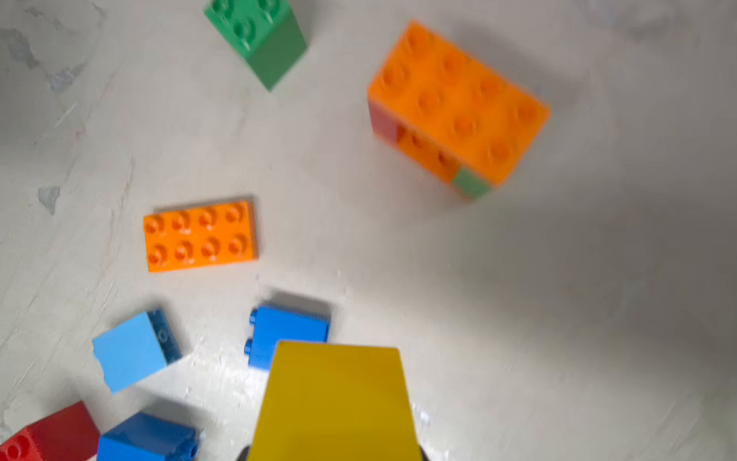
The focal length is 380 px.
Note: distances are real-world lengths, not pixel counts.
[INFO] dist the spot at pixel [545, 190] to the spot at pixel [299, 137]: 13.6 cm
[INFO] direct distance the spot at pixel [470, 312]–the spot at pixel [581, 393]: 6.8 cm
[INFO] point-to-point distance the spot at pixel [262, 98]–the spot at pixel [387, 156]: 7.9 cm
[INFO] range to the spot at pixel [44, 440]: 18.5 cm
